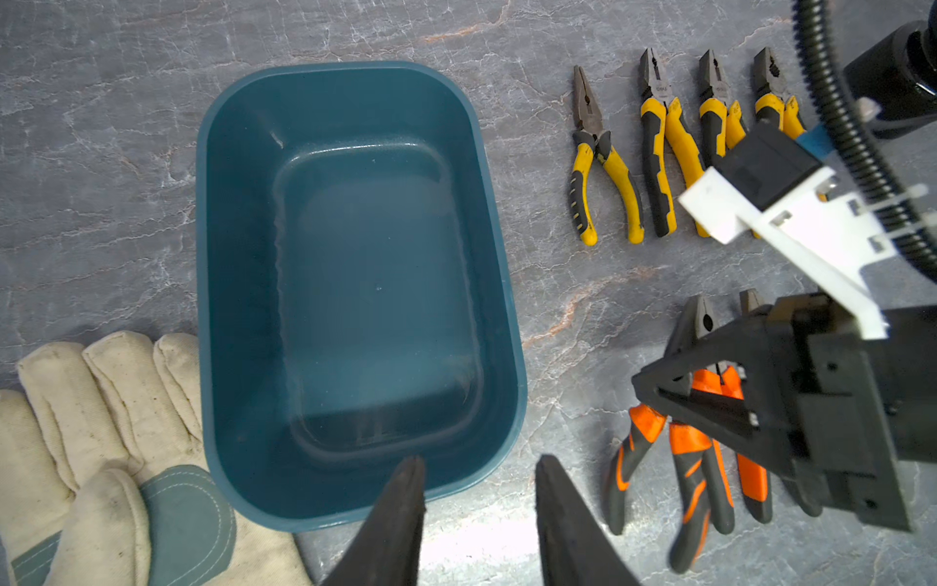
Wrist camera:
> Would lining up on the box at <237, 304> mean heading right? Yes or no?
No
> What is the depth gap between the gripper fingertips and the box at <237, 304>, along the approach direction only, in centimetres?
10.7
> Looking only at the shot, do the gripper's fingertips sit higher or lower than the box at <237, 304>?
Lower
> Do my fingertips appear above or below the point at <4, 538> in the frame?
Above
